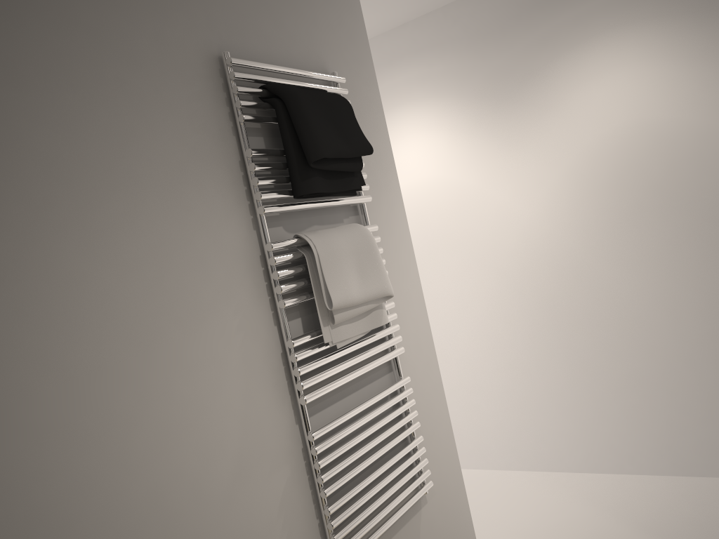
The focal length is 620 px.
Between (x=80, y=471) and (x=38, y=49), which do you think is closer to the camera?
(x=80, y=471)

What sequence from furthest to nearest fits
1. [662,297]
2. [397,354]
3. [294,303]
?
[662,297] > [397,354] > [294,303]

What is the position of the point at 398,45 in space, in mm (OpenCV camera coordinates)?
(218, -1135, 3477)

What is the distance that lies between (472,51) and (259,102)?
202cm

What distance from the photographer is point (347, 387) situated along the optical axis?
1680mm

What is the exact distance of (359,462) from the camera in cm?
166

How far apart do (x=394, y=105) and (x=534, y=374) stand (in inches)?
65.5

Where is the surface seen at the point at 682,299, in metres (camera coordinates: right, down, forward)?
(1.47, 0.23, 2.84)

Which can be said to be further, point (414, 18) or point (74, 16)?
point (414, 18)

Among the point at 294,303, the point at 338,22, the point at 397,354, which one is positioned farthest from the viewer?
the point at 338,22

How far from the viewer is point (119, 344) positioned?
115 cm

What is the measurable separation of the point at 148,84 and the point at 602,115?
2.28 m

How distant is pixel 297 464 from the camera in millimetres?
1475

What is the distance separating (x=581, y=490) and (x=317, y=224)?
7.08ft

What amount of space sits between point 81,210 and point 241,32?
68 centimetres

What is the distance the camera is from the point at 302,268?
154 cm

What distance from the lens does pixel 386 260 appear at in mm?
1945

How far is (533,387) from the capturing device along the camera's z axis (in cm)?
329

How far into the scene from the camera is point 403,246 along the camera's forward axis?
2.04 m

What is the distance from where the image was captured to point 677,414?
115 inches

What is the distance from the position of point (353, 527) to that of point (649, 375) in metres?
1.99

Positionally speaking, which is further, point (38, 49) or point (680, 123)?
point (680, 123)

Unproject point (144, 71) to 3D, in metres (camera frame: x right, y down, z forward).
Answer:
(-0.45, -0.37, 1.31)
